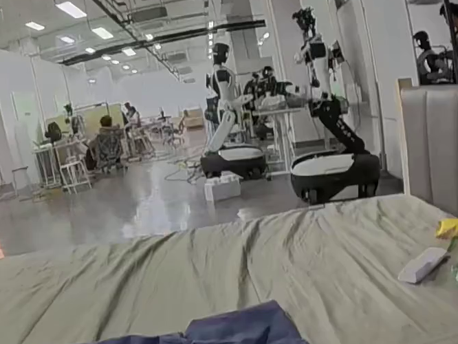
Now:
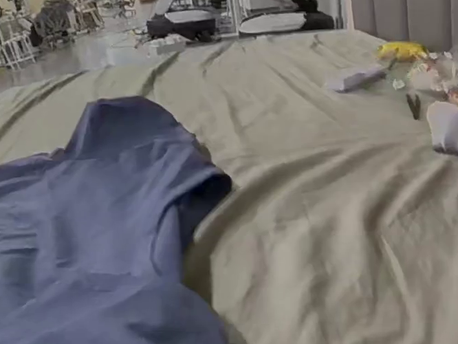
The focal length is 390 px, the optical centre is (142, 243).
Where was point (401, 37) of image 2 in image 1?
[456, 210]
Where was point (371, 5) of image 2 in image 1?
[428, 174]
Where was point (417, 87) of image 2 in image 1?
out of view
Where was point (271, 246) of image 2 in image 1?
out of view
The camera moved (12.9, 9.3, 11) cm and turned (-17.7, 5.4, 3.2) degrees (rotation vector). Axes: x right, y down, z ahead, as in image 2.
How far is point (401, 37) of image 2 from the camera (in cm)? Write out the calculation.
Same point in image 1: (456, 210)
Lens distortion: too large to triangulate
Estimated depth ≈ 70.0 cm
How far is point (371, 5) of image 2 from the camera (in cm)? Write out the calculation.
Same point in image 1: (428, 174)
Lens distortion: too large to triangulate
Estimated depth ≈ 78.3 cm
